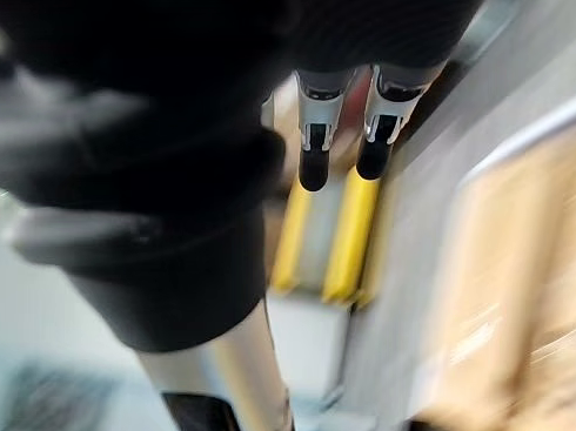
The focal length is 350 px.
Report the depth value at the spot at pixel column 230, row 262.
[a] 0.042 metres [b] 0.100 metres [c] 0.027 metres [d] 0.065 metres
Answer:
d
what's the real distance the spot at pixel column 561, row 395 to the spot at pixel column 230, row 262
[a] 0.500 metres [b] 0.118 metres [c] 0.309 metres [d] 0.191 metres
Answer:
c
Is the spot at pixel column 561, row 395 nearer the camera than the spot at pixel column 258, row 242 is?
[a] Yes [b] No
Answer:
b
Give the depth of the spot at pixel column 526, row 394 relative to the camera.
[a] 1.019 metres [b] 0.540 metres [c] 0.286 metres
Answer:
c
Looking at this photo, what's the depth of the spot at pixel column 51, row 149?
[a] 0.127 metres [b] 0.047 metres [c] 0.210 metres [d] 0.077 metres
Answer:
b
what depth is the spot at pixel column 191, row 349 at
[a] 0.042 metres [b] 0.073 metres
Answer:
b
